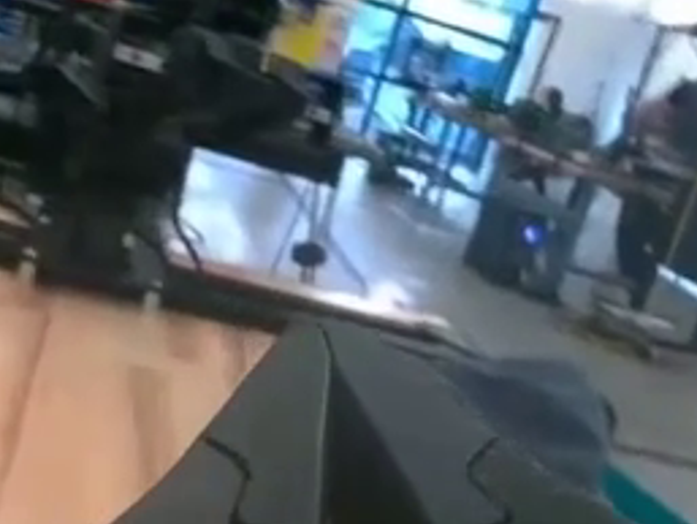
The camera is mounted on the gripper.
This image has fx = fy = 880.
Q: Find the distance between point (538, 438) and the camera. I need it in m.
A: 0.510 meters
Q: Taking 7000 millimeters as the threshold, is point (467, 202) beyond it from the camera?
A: nope
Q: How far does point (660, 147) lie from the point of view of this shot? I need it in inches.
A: 195.4 inches
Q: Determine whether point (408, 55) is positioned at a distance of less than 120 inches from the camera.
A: nope
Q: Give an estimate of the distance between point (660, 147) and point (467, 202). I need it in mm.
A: 1068 millimeters
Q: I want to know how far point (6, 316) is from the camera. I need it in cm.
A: 62.7 centimeters
